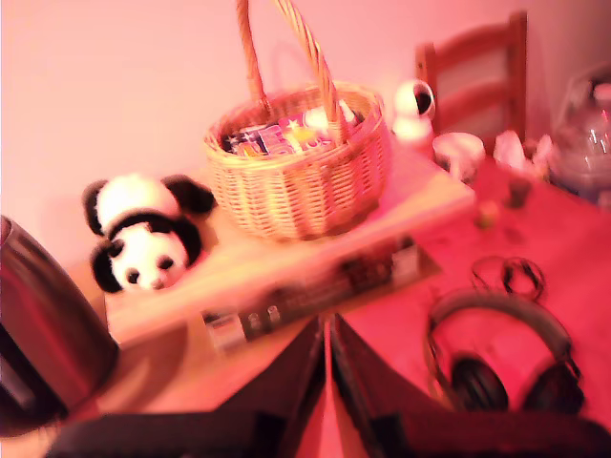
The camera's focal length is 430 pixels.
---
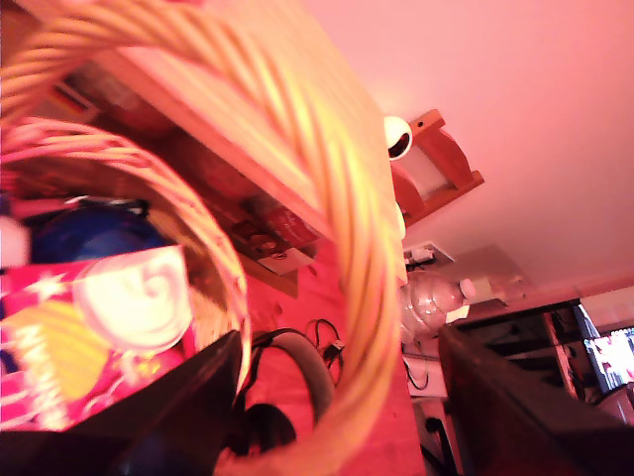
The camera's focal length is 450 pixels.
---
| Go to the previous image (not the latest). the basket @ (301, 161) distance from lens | 418 mm |
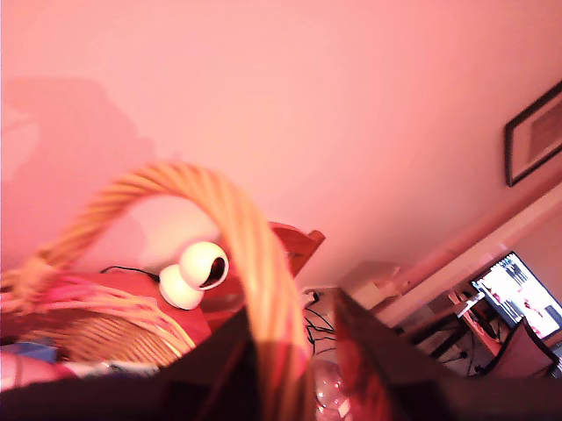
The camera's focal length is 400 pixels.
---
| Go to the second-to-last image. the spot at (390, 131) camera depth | 839 mm |
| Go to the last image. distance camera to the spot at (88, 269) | 626 mm |
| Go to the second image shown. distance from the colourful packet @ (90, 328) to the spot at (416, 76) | 749 mm |
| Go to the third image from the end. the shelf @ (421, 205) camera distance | 540 mm |
